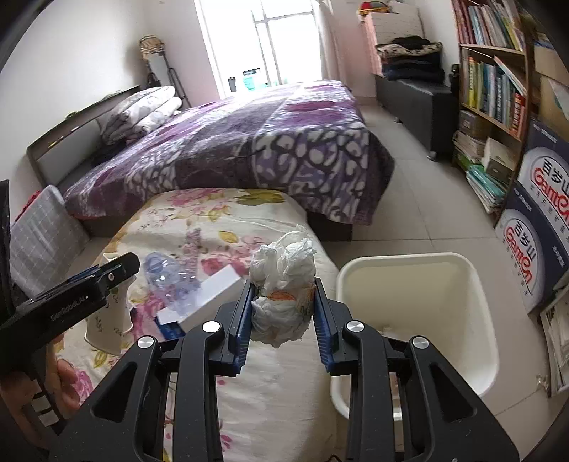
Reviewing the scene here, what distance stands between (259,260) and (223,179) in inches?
19.39

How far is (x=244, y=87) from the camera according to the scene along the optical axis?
7.319 feet

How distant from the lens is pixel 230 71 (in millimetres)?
2072

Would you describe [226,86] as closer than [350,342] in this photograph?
No

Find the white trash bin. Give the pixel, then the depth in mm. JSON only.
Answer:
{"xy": [419, 309], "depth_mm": 341}

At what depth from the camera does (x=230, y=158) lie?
0.53m

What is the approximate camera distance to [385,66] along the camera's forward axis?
1.18m

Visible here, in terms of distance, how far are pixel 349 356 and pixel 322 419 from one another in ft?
0.63

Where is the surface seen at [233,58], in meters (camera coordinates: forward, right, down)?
(1.940, -0.610, -2.067)

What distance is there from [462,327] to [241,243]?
15.94 inches

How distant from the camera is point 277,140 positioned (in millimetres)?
497

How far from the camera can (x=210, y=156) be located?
544mm

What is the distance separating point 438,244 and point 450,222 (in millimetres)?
142

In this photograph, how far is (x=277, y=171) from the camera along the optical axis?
0.51 metres

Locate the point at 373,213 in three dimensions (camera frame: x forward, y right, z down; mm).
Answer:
(541, 232, -52)

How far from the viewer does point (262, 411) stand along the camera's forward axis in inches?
7.10

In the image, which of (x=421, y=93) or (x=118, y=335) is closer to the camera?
(x=118, y=335)

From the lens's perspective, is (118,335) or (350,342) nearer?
(350,342)
